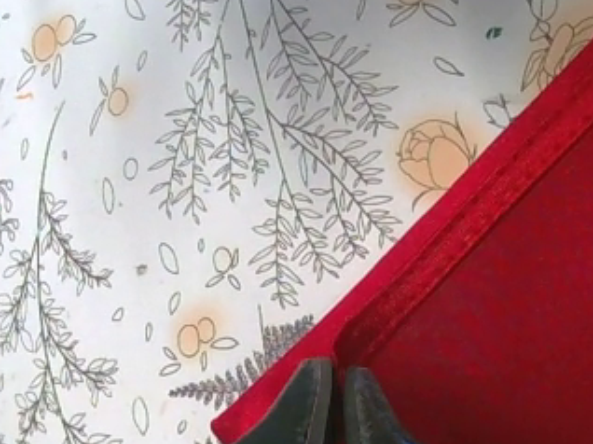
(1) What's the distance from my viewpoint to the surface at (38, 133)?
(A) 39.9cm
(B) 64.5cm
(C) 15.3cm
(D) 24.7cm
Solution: (D)
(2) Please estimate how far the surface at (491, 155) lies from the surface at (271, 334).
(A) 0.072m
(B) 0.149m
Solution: (A)
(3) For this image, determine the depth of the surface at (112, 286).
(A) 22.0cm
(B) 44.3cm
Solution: (A)
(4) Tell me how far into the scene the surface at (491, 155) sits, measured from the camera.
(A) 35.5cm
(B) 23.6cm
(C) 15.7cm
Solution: (C)
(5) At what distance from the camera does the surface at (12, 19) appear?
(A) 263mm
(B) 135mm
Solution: (A)
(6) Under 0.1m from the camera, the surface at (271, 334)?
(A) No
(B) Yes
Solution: (A)
